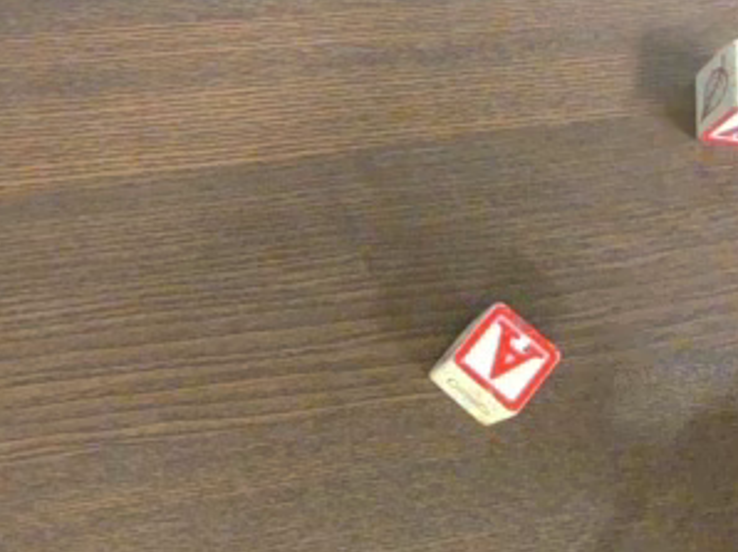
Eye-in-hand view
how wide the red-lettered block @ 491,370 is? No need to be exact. 0.03 m
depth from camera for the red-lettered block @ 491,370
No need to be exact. 0.28 m
